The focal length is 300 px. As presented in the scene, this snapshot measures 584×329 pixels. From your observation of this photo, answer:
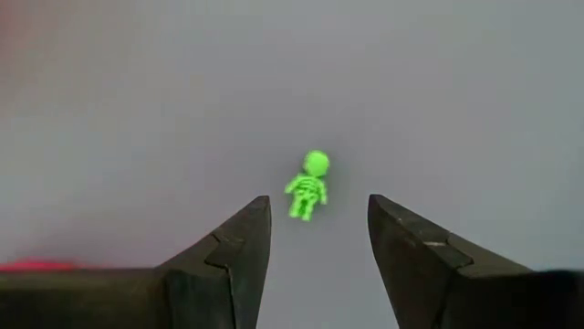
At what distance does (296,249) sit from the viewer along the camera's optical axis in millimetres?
159

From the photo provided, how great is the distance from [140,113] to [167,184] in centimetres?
3.8

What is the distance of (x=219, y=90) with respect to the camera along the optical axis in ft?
0.488

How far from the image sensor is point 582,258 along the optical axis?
165 mm

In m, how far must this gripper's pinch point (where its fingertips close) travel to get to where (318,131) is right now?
0.056

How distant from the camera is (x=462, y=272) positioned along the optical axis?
0.057m

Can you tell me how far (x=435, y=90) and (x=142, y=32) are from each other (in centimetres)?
15.0

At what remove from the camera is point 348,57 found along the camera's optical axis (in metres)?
0.148

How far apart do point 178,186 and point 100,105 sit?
0.056 metres

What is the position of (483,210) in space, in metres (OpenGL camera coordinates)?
(0.105, -0.026, -0.160)

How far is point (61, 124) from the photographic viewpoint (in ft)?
0.488

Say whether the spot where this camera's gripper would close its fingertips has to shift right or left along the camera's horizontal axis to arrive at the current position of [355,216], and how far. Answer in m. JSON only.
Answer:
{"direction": "right", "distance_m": 0.024}

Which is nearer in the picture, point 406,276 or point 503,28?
point 406,276

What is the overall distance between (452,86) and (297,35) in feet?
0.275

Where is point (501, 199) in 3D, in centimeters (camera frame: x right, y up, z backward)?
(11.5, -2.0, -15.9)

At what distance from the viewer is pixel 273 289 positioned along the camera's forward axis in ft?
0.531

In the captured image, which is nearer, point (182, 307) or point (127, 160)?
point (182, 307)

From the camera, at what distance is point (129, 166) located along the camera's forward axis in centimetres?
15.2

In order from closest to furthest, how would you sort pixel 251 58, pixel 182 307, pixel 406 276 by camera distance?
pixel 182 307 → pixel 406 276 → pixel 251 58

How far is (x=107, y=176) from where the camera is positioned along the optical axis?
15.2 cm

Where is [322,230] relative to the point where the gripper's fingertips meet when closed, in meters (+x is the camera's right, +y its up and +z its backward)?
(0.007, -0.018, -0.049)

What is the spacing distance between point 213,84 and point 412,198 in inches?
4.70

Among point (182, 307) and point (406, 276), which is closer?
point (182, 307)

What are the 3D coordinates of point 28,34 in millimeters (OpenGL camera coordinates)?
(-127, 63, -143)

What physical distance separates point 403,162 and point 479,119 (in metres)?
0.046

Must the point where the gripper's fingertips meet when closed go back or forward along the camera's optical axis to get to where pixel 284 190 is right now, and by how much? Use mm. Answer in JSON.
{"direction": "forward", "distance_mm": 46}

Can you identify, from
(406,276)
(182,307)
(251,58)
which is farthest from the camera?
(251,58)
